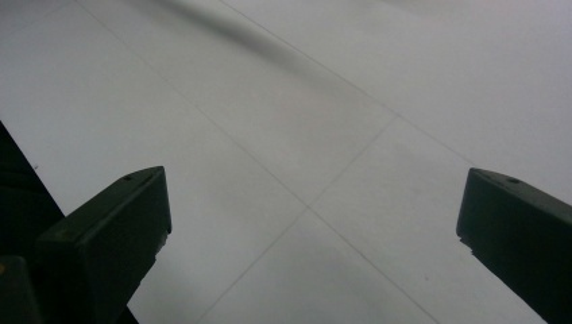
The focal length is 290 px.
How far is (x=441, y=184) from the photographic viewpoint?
18.2 cm

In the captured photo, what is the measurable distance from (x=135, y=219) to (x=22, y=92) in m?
0.24

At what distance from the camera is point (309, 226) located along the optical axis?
0.17 metres

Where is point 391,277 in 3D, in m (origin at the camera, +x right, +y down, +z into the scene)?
(0.059, 0.063, 0.160)

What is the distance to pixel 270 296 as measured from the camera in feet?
0.52

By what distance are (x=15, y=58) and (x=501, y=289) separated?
0.39m

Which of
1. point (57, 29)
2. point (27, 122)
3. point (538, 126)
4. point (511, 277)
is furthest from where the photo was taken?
point (57, 29)

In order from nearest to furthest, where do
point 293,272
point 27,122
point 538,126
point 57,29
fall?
point 293,272 < point 538,126 < point 27,122 < point 57,29

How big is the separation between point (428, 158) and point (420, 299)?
8.6cm

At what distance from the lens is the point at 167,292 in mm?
161

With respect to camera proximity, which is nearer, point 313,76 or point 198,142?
point 198,142

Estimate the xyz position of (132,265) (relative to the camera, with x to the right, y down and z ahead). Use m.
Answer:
(-0.038, 0.026, 0.073)

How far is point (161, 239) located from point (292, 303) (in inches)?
3.75

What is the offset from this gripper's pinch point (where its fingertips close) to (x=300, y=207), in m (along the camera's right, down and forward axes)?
(0.000, 0.019, 0.067)

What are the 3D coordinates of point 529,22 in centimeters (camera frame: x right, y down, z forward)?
(20.1, -11.5, 23.9)

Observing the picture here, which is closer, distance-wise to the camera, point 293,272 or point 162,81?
point 293,272

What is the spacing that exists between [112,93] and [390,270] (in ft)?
0.76

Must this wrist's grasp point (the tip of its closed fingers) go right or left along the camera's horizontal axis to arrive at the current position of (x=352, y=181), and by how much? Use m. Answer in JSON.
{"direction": "right", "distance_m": 0.034}

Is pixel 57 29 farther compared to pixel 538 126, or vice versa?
pixel 57 29

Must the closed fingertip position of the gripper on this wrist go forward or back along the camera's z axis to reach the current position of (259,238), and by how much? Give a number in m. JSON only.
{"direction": "forward", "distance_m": 0.060}

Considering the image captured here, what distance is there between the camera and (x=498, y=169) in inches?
7.26

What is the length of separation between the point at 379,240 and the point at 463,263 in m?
0.05

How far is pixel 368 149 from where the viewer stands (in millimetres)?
195

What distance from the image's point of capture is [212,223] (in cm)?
17.8

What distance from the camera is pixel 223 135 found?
8.08 inches

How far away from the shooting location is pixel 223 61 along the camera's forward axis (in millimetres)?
237

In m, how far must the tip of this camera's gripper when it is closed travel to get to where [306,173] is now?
0.08
